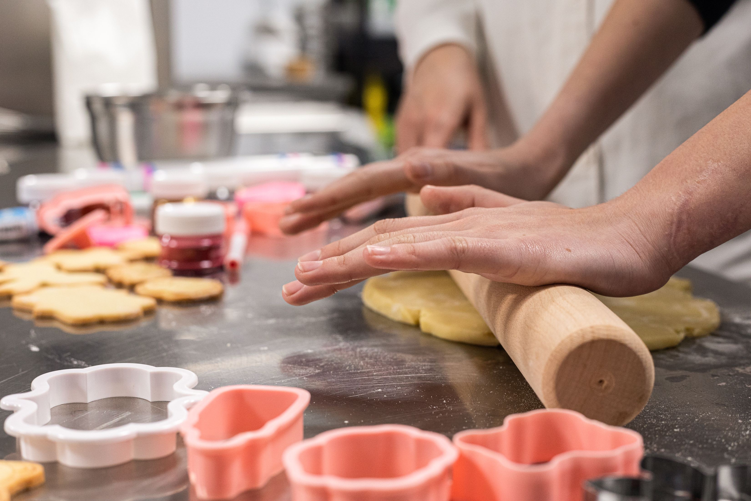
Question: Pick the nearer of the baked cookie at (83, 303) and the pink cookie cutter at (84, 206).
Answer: baked cookie

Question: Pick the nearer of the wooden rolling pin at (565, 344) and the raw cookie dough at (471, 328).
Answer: wooden rolling pin

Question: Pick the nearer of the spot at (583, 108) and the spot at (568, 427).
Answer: spot at (568, 427)

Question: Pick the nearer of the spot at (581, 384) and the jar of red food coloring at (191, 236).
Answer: spot at (581, 384)

